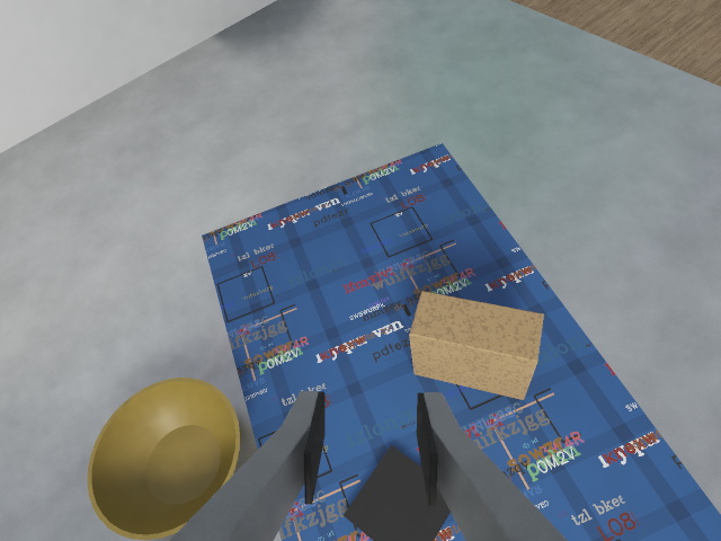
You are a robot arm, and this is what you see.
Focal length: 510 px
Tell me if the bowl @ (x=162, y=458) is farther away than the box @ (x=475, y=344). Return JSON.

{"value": true}

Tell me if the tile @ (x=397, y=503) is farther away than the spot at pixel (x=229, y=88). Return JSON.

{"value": false}

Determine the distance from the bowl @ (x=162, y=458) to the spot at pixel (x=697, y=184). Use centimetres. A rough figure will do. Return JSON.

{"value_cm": 51}

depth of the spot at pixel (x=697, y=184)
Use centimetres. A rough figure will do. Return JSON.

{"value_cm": 46}

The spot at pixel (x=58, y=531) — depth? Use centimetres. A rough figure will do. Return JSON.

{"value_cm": 36}

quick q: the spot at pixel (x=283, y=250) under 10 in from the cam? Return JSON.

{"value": false}

